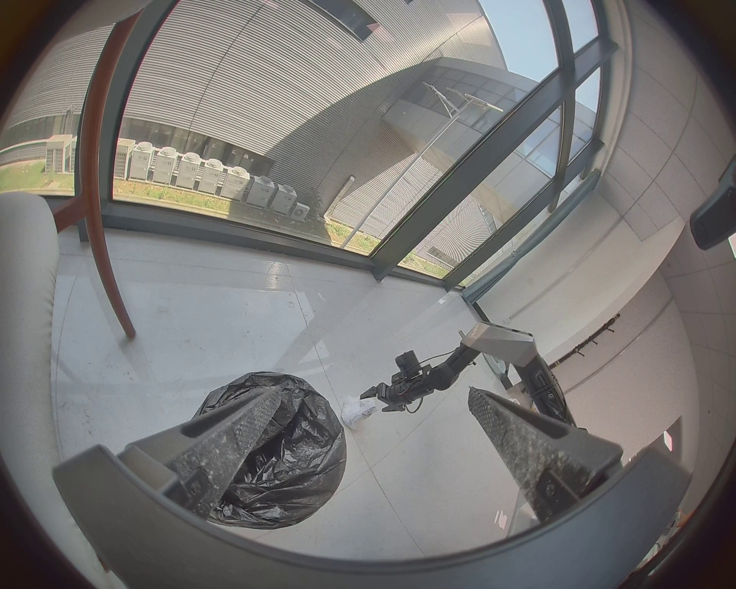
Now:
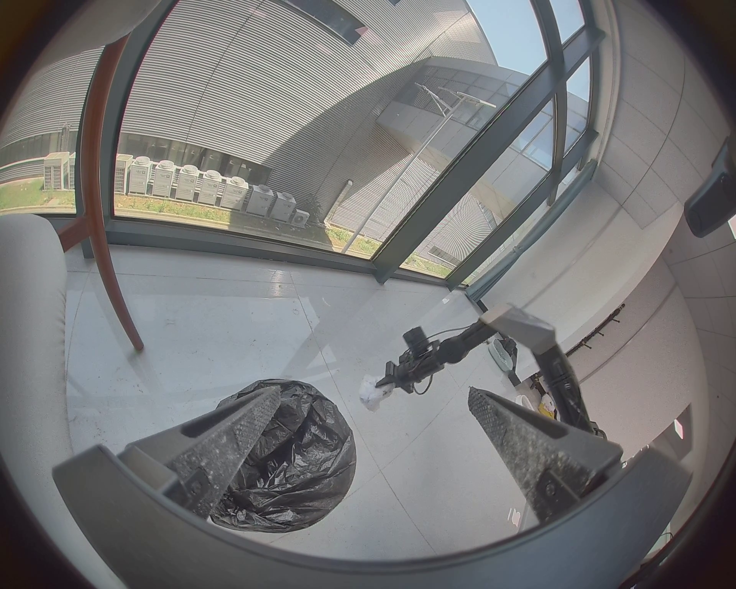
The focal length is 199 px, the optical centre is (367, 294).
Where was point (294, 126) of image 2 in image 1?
[299, 119]
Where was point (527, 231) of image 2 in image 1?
[526, 236]
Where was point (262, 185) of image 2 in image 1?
[264, 176]
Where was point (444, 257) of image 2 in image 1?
[442, 258]
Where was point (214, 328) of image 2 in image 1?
[208, 318]
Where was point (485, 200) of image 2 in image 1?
[486, 203]
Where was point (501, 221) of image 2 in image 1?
[501, 225]
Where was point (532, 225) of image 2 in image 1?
[532, 231]
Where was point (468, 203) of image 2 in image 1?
[468, 206]
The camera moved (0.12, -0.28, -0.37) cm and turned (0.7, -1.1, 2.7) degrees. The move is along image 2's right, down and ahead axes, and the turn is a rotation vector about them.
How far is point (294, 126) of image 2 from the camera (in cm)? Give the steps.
In image 1: (299, 119)
Lens distortion: too large to triangulate
Depth ≈ 54.9 cm
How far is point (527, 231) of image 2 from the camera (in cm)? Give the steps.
In image 1: (526, 236)
Lens distortion: too large to triangulate
Depth ≈ 237.1 cm
